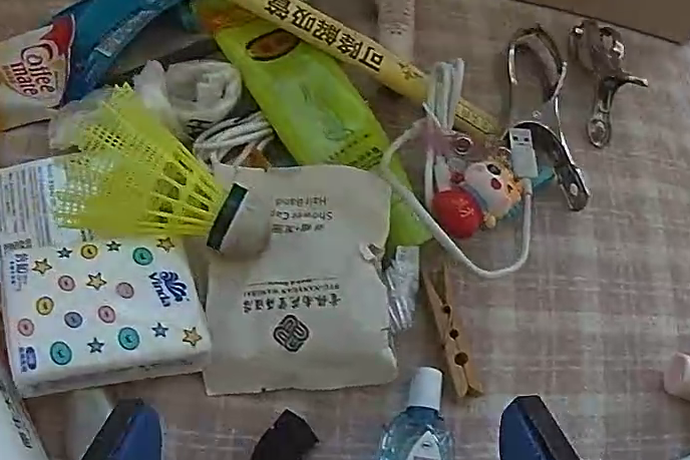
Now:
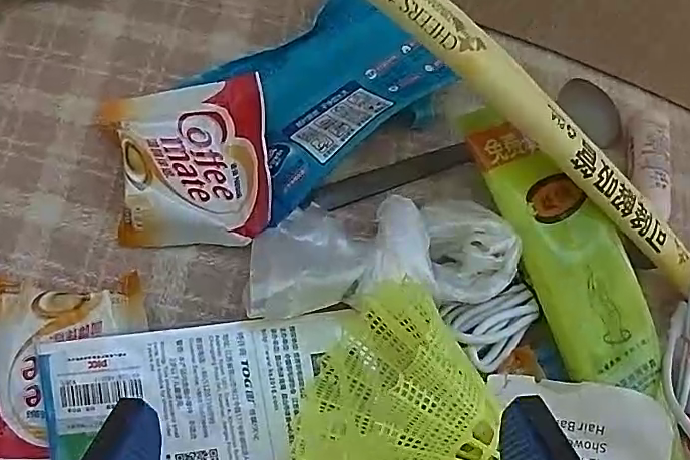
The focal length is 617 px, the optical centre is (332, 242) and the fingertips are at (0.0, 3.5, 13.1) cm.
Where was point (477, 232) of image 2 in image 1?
[205, 72]
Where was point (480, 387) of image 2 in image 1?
[190, 163]
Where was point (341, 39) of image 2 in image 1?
out of view
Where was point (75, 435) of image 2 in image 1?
out of view
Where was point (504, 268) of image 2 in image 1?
[227, 93]
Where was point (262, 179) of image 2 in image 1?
[68, 72]
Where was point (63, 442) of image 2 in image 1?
out of view
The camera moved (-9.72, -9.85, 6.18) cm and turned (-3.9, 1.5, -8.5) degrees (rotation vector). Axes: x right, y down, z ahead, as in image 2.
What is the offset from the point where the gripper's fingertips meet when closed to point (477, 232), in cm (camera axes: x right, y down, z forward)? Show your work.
Same point in image 1: (205, 72)
Lens distortion: small
Without the rotation = (205, 72) rotated by (3.9, -1.5, 8.5) degrees = (216, 6)
Parallax in x = 216 - 477 = -261 px
Pixels from centre = 216 - 332 = -116 px
Depth = (focal length × move right - pixels from centre × move ahead) / parallax = (617 × (-9.72) - (-116) × 6.18) / (-261) = (-5997.24 - (-716.88)) / (-261) = -5280.36 / (-261) = 20.2 cm
Right of the camera ≈ 4.9 cm
Down from the camera ≈ -0.4 cm
From the fingertips = (right, down, depth) - fingertips = (4.9, -0.4, 20.2) - (0.0, 3.5, 13.1) = (4.9, -3.9, 7.1) cm
Would the fingertips close on that exact spot? no
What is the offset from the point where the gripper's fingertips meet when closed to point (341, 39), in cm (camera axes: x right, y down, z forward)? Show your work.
Same point in image 1: out of view, so can't triangulate
Depth by eye ≈ 22.3 cm
Right of the camera ≈ 0.3 cm
Down from the camera ≈ -7.6 cm
From the fingertips = (right, down, depth) - fingertips = (0.3, -7.6, 22.3) - (0.0, 3.5, 13.1) = (0.3, -11.1, 9.2) cm
Would the fingertips close on that exact spot? no
